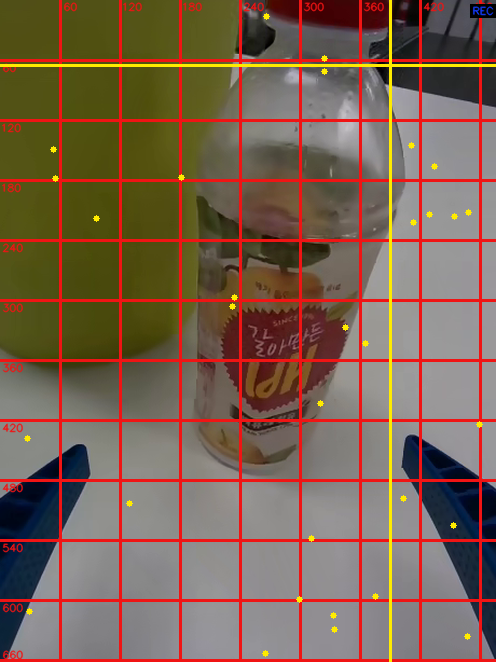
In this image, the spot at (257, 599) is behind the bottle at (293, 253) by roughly 5.1 centimetres.
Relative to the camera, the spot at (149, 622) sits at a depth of 16.6 centimetres.
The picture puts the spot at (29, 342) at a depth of 23.9 centimetres.
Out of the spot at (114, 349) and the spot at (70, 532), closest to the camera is the spot at (70, 532).
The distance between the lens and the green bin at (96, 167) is 16.9 centimetres.
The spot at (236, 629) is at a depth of 16.7 centimetres.
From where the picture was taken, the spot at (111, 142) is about 16.5 centimetres away.
